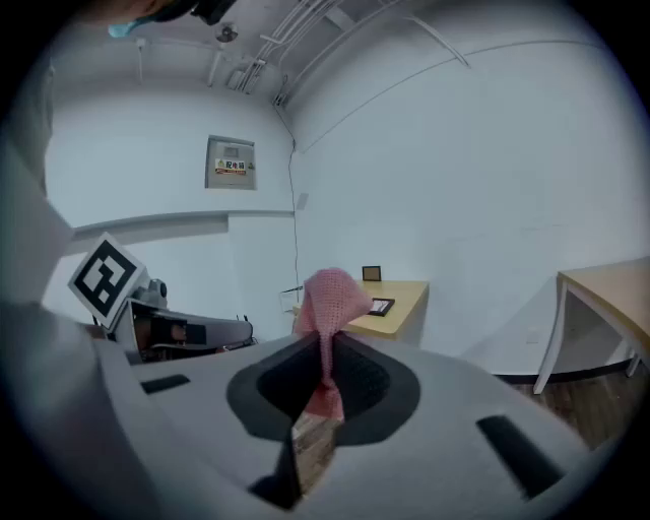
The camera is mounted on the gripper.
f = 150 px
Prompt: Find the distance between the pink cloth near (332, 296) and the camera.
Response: about 10.3 cm

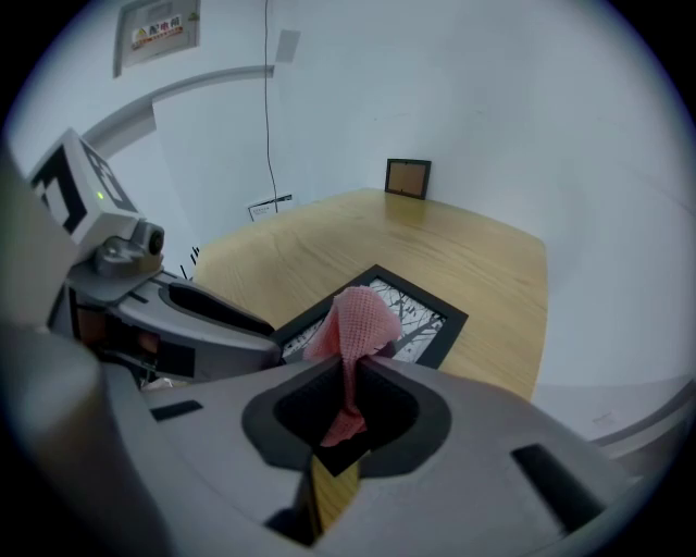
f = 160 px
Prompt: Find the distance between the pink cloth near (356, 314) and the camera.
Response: about 10.6 cm

